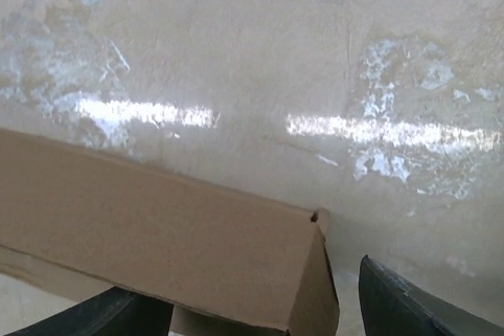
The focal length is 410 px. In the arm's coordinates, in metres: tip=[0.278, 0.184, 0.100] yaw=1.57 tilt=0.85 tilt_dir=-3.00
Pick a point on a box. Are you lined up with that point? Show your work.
Box: pixel (64, 217)
Where the gripper would land if lowered straight down: (264, 267)
Offset right in the image ~ -0.059 m
Offset up in the image ~ 0.019 m
Image right, in the arm's axes = (cos(yaw), sin(yaw)) = (cos(1.57), sin(1.57)) = (0.001, 1.000)
Image up, in the arm's axes = (-sin(yaw), cos(yaw)) = (-1.000, 0.001)
Move = offset right * image right + offset up * image up = -0.059 * (0.001, 1.000) + 0.019 * (-1.000, 0.001) = (-0.019, -0.059) m
Target = tip + move = (0.278, 0.184) + (-0.019, -0.059) = (0.259, 0.125) m
Distance to move = sqrt((-0.019)**2 + (-0.059)**2) = 0.062 m
Lined up (within 0.02 m)? 0.062 >= 0.02, so no
